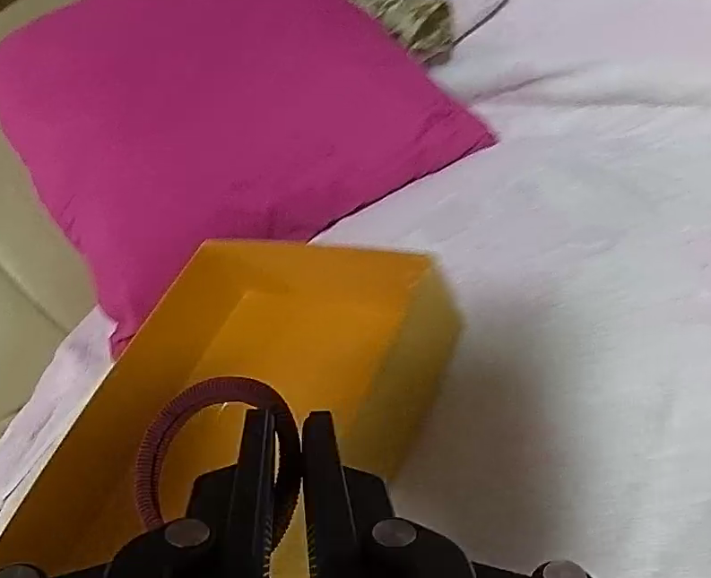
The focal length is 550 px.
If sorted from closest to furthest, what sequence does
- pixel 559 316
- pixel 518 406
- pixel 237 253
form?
pixel 518 406
pixel 559 316
pixel 237 253

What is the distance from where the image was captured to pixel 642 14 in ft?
1.503

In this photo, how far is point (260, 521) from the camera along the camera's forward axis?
83 mm

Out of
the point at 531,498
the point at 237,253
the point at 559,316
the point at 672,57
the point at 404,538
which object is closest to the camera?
the point at 404,538

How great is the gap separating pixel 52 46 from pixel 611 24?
0.555m

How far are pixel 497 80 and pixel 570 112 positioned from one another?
0.320 feet

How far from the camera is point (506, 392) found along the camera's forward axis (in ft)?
0.982

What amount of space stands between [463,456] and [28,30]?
0.549m

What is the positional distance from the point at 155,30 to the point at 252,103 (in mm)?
125

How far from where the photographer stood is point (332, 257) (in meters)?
0.342

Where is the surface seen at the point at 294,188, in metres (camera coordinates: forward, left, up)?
(0.440, 0.048, 0.081)

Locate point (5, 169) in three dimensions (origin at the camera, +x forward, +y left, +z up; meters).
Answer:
(0.482, 0.361, 0.126)

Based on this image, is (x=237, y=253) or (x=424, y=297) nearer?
(x=424, y=297)

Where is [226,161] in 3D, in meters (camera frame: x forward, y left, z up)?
(0.427, 0.102, 0.103)

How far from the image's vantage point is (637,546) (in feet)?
0.697

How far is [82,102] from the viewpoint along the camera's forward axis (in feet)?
1.387

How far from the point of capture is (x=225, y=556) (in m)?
0.075

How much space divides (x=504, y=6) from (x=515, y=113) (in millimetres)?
131

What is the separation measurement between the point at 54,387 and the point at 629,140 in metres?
0.564

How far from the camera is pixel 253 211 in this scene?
1.405ft

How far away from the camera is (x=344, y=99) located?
1.500 ft

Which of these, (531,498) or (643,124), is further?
(643,124)

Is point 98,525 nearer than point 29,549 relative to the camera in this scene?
No
